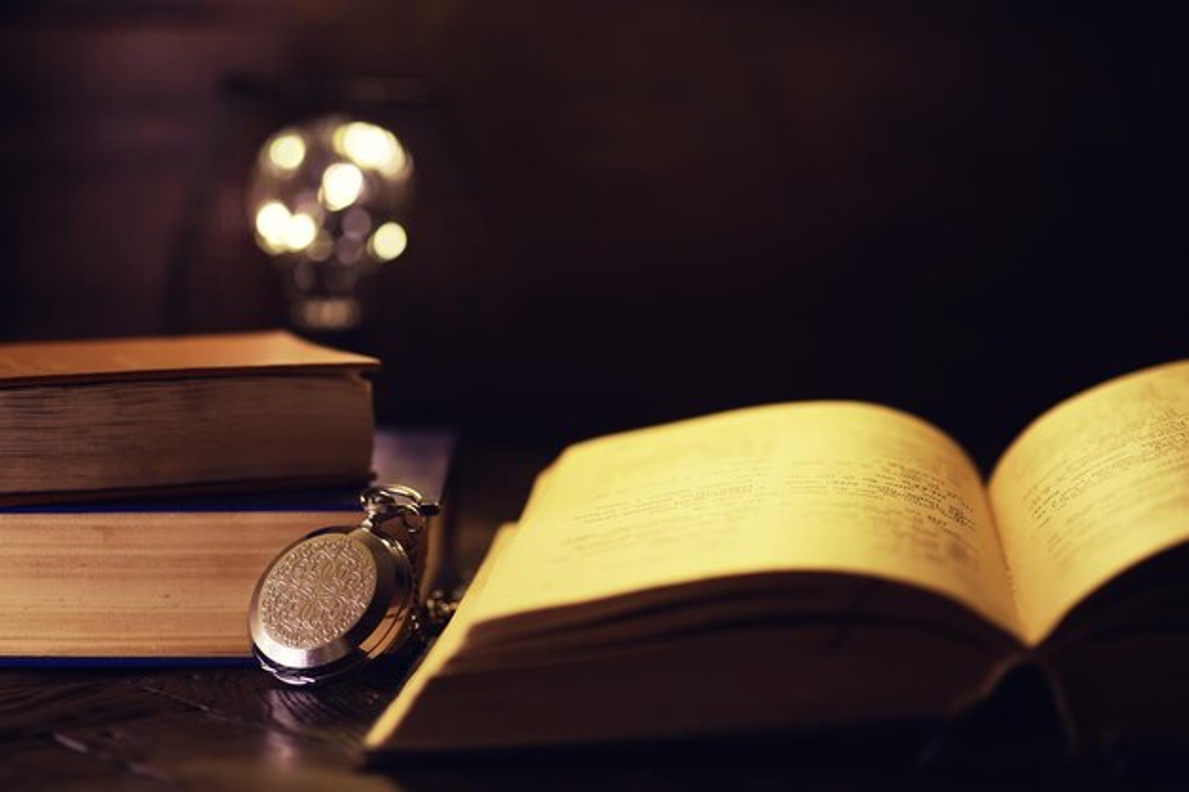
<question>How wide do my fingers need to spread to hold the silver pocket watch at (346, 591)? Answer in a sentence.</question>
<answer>To grasp the silver pocket watch at (346, 591), the gripper must open about 4 cm.</answer>
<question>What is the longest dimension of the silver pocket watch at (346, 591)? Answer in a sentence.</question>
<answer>The real-world length of the silver pocket watch at (346, 591) comes to approximately 6 cm.</answer>
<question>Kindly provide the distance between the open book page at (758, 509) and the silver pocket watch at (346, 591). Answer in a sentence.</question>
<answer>The vector from the open book page at (758, 509) to the silver pocket watch at (346, 591) has a length of 11 cm.</answer>
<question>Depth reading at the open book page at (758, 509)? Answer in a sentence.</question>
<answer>Seen from the camera, the open book page at (758, 509) lies at a depth of 50 cm.</answer>
